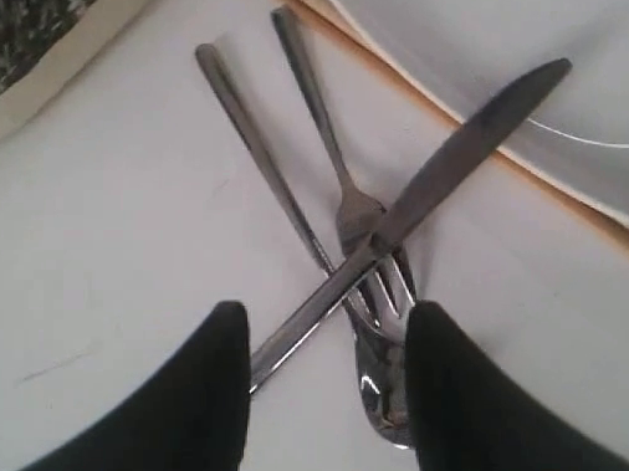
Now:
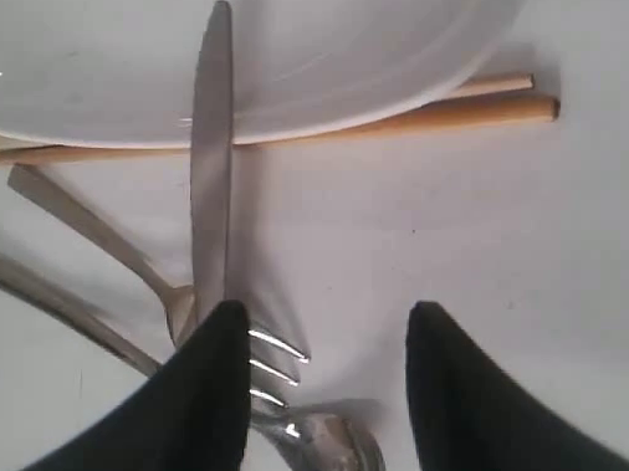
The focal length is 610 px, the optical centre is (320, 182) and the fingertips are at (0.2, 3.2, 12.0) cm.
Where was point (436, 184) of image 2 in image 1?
[589, 281]
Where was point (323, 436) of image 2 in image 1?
[400, 366]
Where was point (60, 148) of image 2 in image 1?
[333, 28]
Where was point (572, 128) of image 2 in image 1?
out of view
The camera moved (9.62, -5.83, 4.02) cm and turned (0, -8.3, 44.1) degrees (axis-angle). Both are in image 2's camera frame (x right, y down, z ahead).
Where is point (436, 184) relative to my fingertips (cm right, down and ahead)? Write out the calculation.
In image 1: (589, 281)
Lens distortion: small
Corrected for the turn = (589, 281) rotated by (0, 8.3, -44.1) degrees = (687, 22)
Disparity in x = 687 - 436 = 251 px
Pixels from centre = 687 - 320 = 367 px
Depth = (focal length · move right - pixels from centre · move ahead) / disparity = (610 · 9.62 - 367 · 4.02) / 251 = (5868.2 - 1475.34) / 251 = 4392.86 / 251 = 17.5 cm
Right of the camera = (x - centre x) · depth / focal length = (436 - 320) · 17.5 / 610 = 3.3 cm
Down from the camera = (y - centre y) · depth / focal length = (184 - 182) · 17.5 / 610 = 0.1 cm
Offset = (right, down, depth) - fingertips = (3.3, 0.1, 17.5) - (0.2, 3.2, 12.0) = (3.1, -3.1, 5.5) cm
Would closing now pinch that exact spot? no
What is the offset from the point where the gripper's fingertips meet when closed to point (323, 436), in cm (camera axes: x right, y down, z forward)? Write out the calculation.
In image 1: (400, 366)
Lens distortion: small
Corrected for the turn = (400, 366) rotated by (0, 8.3, -44.1) degrees = (596, 228)
Disparity in x = 596 - 323 = 273 px
Pixels from centre = 596 - 320 = 276 px
Depth = (focal length · move right - pixels from centre · move ahead) / disparity = (610 · 9.62 - 276 · 4.02) / 273 = (5868.2 - 1109.52) / 273 = 4758.68 / 273 = 17.4 cm
Right of the camera = (x - centre x) · depth / focal length = (323 - 320) · 17.4 / 610 = 0.1 cm
Down from the camera = (y - centre y) · depth / focal length = (436 - 182) · 17.4 / 610 = 7.2 cm
Offset = (right, down, depth) - fingertips = (0.1, 7.2, 17.4) - (0.2, 3.2, 12.0) = (-0.1, 4.0, 5.4) cm
Would closing now pinch that exact spot? no
